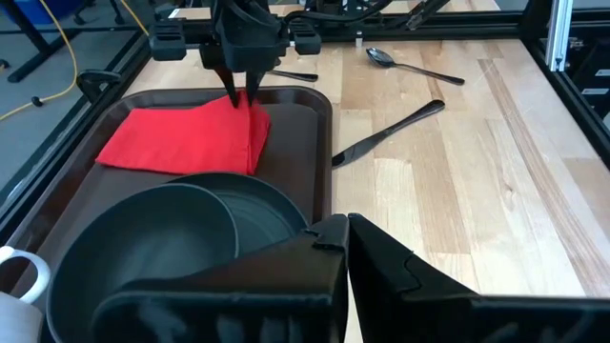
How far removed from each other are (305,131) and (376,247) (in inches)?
14.59

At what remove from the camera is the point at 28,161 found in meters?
1.632

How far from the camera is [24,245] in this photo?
0.332 metres

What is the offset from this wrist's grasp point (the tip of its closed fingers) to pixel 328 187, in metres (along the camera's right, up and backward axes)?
(0.014, 0.005, -0.242)

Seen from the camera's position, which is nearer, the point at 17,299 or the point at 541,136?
the point at 17,299

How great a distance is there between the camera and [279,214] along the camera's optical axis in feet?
1.086

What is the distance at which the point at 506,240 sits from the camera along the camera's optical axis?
319 mm

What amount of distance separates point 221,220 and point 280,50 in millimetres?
169

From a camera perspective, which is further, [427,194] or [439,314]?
[427,194]

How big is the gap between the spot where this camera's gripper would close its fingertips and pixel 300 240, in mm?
31

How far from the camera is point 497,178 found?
37.0 centimetres

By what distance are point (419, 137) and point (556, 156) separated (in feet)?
0.549

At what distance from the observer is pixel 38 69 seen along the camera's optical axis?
2250 mm

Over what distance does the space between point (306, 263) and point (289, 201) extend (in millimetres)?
260

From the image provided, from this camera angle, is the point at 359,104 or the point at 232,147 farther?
the point at 359,104

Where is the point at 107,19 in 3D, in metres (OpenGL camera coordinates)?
(-1.756, 1.360, -2.677)

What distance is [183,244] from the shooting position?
293 mm

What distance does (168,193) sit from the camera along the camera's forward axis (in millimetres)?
290

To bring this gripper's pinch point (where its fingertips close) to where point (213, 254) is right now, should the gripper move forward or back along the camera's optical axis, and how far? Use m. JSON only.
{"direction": "forward", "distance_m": 0.172}

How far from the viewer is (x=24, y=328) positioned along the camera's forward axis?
255mm

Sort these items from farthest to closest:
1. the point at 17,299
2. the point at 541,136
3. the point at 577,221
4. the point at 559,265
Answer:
the point at 541,136 > the point at 577,221 > the point at 559,265 > the point at 17,299

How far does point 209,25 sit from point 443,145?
32.1 cm

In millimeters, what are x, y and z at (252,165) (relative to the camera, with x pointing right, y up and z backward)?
(-70, 12, -394)

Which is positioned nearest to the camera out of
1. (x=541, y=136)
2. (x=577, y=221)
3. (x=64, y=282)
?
(x=64, y=282)

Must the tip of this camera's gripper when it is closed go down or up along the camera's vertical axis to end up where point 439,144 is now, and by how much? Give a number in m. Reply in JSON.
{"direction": "up", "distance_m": 0.059}

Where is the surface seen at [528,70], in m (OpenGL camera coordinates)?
(0.365, 0.173, -0.504)

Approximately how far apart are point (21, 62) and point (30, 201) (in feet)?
9.248
